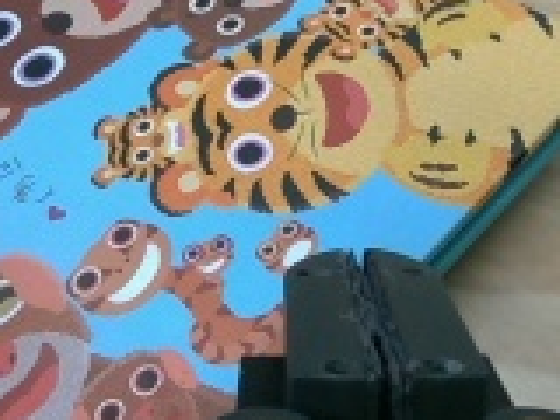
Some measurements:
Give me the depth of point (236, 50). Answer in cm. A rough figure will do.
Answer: Depth: 14 centimetres.
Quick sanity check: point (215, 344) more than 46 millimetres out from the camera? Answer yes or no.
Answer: yes
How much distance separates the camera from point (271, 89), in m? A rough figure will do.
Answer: That's 0.13 metres.
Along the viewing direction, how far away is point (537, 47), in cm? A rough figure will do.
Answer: Roughly 12 centimetres.
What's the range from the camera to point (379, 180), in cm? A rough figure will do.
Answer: The depth is 11 centimetres.
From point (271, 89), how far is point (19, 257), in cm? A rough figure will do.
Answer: It comes to 5 centimetres.
